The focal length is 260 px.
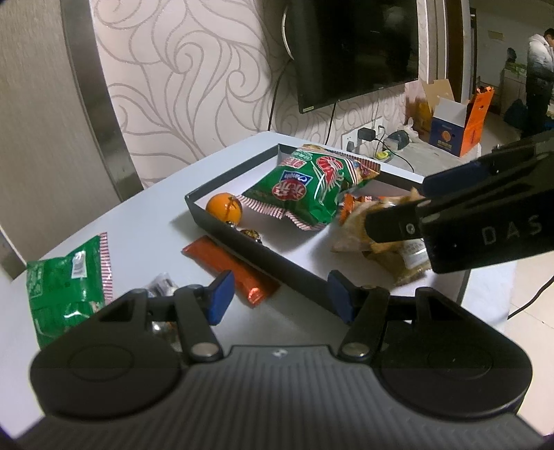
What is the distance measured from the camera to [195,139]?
57.6 centimetres

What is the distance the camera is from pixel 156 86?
455mm

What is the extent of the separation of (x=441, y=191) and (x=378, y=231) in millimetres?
63

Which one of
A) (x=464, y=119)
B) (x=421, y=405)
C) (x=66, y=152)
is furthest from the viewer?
(x=464, y=119)

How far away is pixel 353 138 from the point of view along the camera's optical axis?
3.278 ft

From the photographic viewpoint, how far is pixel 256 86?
0.62 metres

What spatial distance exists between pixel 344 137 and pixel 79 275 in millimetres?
963

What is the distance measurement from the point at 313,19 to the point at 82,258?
0.72 metres

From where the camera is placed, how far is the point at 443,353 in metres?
0.05

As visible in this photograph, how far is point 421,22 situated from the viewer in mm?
1107

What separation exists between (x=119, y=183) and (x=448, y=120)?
1.42 metres

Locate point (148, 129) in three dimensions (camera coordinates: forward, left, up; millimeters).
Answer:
(486, 287, 186)

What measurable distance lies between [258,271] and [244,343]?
2.86 inches

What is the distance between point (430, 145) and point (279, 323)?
4.549 ft

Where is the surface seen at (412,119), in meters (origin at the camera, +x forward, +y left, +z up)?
(1.256, -0.752, 0.542)

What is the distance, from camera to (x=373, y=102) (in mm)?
1005

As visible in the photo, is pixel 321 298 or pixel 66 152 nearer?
pixel 321 298

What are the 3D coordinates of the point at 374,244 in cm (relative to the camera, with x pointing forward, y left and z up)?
(20.4, -7.8, -2.4)

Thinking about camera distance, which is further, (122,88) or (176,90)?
(176,90)

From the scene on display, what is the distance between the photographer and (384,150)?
3.892 ft

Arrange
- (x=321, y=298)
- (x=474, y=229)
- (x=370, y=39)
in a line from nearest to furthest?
(x=474, y=229)
(x=321, y=298)
(x=370, y=39)

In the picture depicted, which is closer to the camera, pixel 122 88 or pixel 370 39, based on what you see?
pixel 122 88

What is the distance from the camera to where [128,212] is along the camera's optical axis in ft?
1.20
